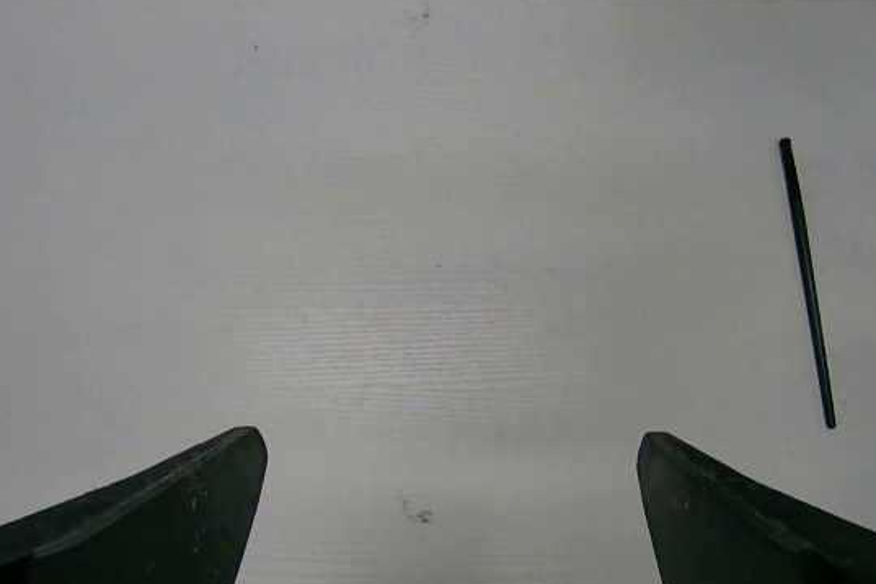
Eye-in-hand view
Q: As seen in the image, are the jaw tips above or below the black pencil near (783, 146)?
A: Below.
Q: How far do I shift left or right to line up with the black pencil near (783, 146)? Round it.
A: Right 18 centimeters.
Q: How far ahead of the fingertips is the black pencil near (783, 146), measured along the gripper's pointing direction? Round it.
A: 24 centimeters.
